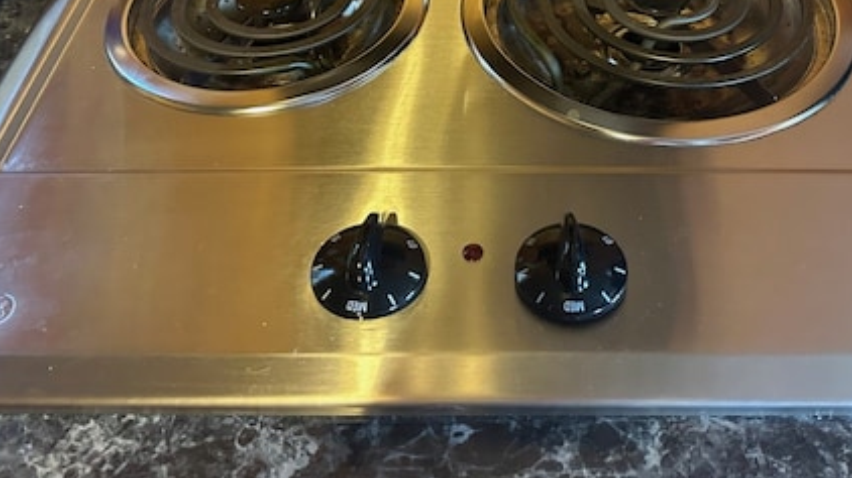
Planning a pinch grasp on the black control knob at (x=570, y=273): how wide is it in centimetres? 5.6
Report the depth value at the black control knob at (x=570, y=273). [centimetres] 75.0
